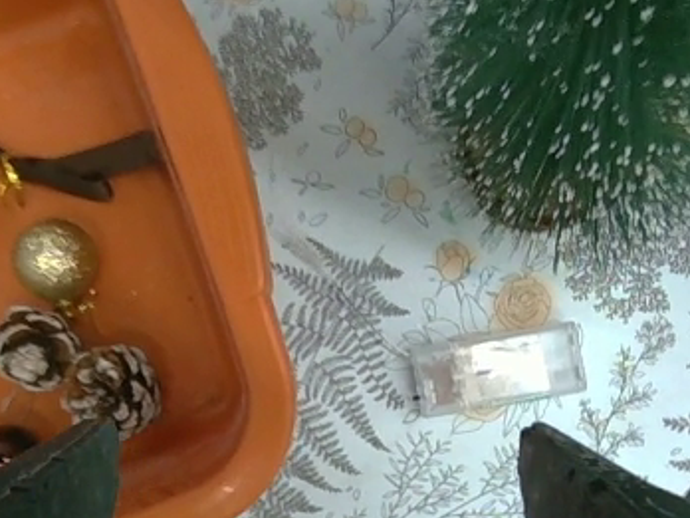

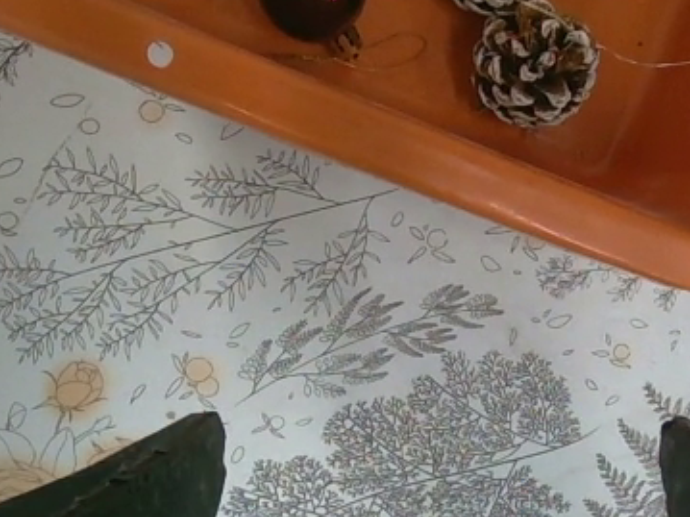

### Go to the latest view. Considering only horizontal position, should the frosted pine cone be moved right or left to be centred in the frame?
Left.

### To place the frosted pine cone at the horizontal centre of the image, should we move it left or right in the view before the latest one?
Right.

